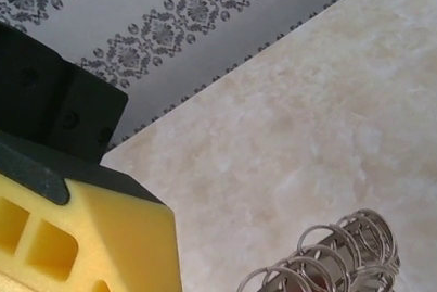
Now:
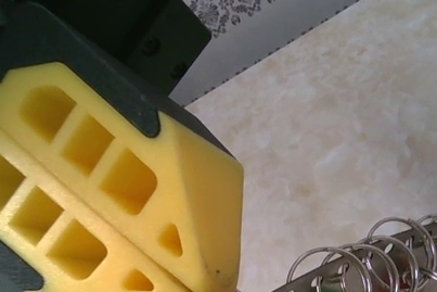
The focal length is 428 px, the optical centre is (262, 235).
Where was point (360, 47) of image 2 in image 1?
[314, 66]
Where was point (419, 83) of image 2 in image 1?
[371, 104]
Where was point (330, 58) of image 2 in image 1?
[285, 77]
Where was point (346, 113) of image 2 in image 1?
[303, 135]
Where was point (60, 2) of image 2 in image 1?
moved
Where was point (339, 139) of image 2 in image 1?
[297, 162]
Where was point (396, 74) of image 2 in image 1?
[349, 95]
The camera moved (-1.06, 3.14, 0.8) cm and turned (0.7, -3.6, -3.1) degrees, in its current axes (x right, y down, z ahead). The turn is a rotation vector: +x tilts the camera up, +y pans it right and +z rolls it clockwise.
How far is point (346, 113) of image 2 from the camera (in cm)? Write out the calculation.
Same point in image 1: (303, 135)
Lens distortion: small
Corrected for the turn = (303, 135) rotated by (-0.7, 3.6, 3.1) degrees = (335, 143)
Shift in y = 143 - 113 = 30 px
Pixels from centre = 143 - 235 = -92 px
Depth = (focal length · move down - pixels from centre · move ahead) / shift = (428 · 3.14 - (-92) · 0.8) / 30 = (1343.92 - (-73.6)) / 30 = 1417.52 / 30 = 47.3 cm
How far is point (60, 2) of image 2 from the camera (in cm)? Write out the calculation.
Same point in image 1: it moved, so can't triangulate
Depth by eye ≈ 11.3 cm
